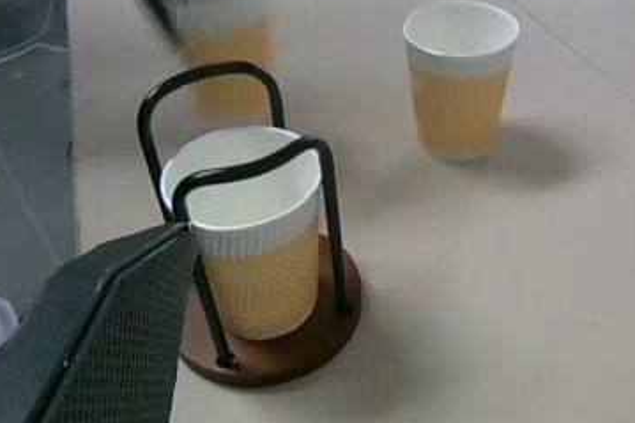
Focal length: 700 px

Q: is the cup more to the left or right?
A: right
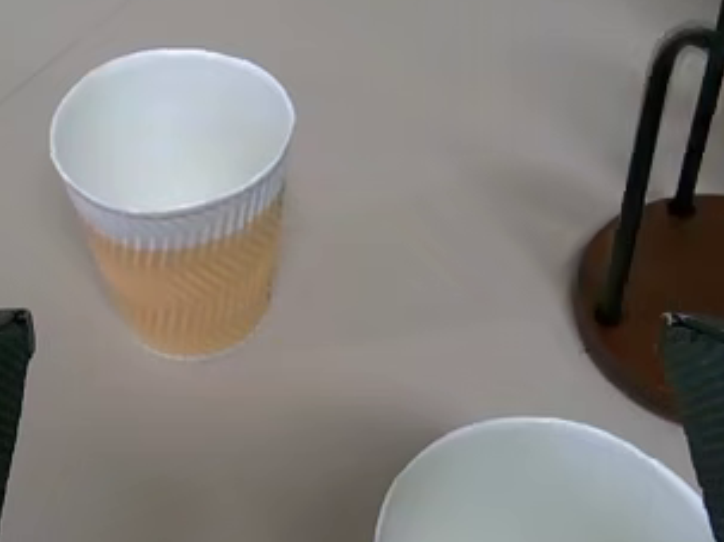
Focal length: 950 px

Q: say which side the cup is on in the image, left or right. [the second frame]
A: left
